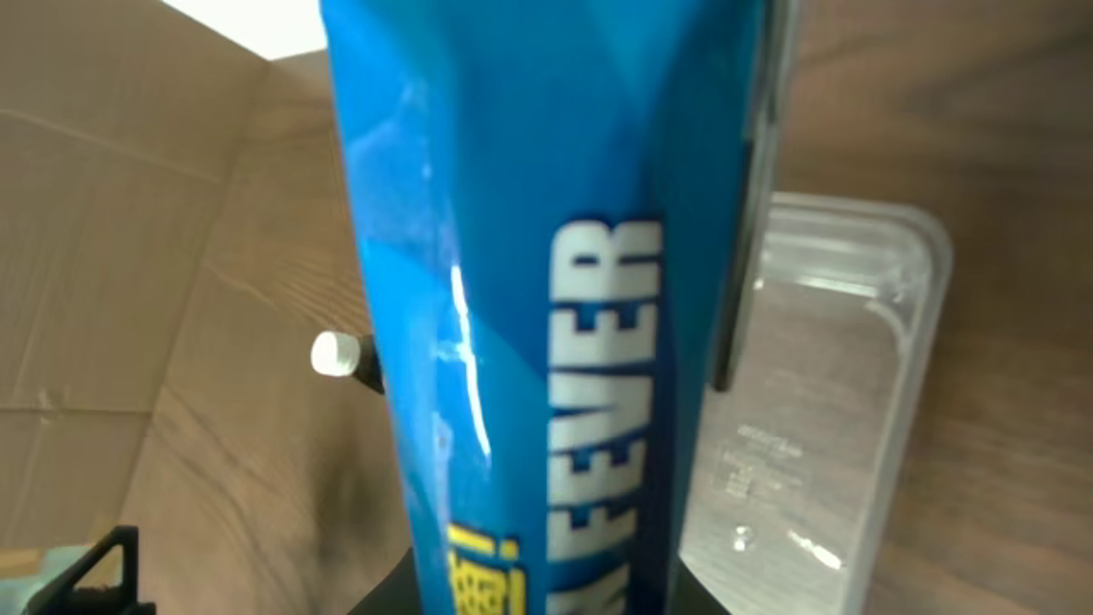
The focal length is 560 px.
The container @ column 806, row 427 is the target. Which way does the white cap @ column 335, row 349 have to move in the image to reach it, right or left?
Right
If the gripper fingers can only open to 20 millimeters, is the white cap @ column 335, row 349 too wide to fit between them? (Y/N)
Y
